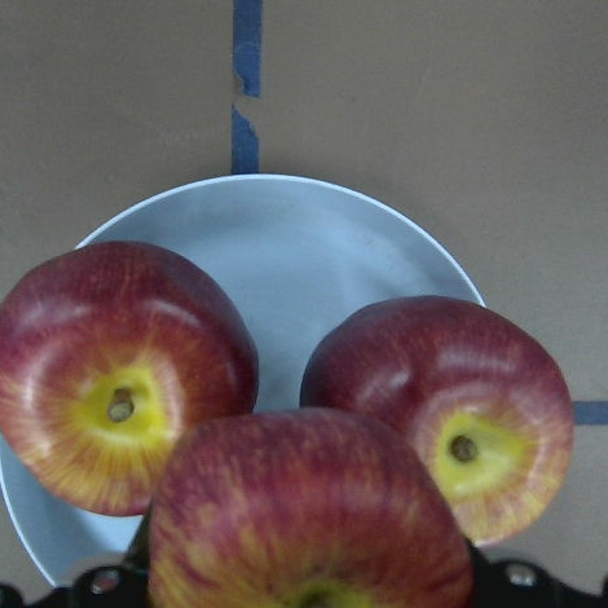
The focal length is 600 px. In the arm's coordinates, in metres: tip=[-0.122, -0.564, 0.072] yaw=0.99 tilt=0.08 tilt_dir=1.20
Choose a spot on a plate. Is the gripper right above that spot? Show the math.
Plate: pixel (302, 251)
Where the gripper would land: (260, 432)
Gap right in the picture ≈ 0.014 m
Gap up in the picture ≈ 0.069 m
Picture right, in the arm's axes = (cos(yaw), sin(yaw)) = (cos(0.99), sin(0.99)) = (0.549, 0.836)
Picture up, in the arm's axes = (-sin(yaw), cos(yaw)) = (-0.836, 0.549)
Move = gap right * picture right + gap up * picture up = 0.014 * (0.549, 0.836) + 0.069 * (-0.836, 0.549) = (-0.050, 0.050) m
Target = tip + move = (-0.122, -0.564) + (-0.050, 0.050) = (-0.172, -0.514) m
Length of the move = sqrt((-0.050)^2 + 0.050^2) = 0.071 m
Lined up (within 0.02 m)? 0.071 >= 0.02, so no
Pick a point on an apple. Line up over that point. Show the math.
Apple: pixel (118, 346)
Where the gripper would land: (260, 432)
Gap right in the picture ≈ -0.043 m
Gap up in the picture ≈ 0.047 m
Picture right, in the arm's axes = (cos(yaw), sin(yaw)) = (cos(0.99), sin(0.99)) = (0.549, 0.836)
Picture up, in the arm's axes = (-sin(yaw), cos(yaw)) = (-0.836, 0.549)
Move = gap right * picture right + gap up * picture up = -0.043 * (0.549, 0.836) + 0.047 * (-0.836, 0.549) = (-0.063, -0.010) m
Target = tip + move = (-0.122, -0.564) + (-0.063, -0.010) = (-0.185, -0.574) m
Length of the move = sqrt((-0.063)^2 + (-0.010)^2) = 0.064 m
Lined up already (within 0.02 m)? 0.064 >= 0.02, so no
